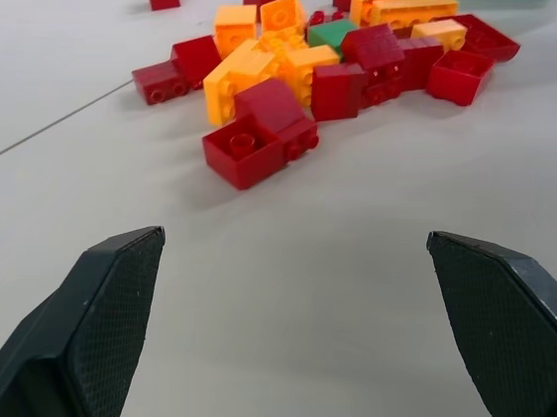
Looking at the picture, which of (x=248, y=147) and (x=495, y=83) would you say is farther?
(x=495, y=83)

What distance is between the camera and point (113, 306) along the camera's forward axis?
0.225 ft

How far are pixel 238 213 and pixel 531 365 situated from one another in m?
0.142

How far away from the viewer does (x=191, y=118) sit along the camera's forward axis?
0.250 metres

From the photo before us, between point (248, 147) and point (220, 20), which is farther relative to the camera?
point (220, 20)

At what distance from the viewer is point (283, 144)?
0.203m

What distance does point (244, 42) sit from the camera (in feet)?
0.913

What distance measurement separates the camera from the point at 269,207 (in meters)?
0.193

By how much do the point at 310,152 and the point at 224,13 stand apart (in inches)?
5.48

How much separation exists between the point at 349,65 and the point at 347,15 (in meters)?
0.154

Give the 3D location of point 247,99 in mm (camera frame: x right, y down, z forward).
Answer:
(-17, -59, 213)

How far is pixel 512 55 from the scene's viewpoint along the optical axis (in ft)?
0.936

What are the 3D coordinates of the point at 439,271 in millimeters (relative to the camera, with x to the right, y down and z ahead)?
(41, 16, 100)

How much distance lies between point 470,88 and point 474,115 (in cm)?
1.7

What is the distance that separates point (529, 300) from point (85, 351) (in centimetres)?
7.3

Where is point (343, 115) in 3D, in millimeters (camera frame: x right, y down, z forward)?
(40, -58, 245)

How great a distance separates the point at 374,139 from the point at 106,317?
0.634 feet

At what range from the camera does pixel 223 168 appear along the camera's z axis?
0.202 m

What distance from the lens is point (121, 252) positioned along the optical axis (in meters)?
0.074

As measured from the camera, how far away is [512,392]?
0.070 meters
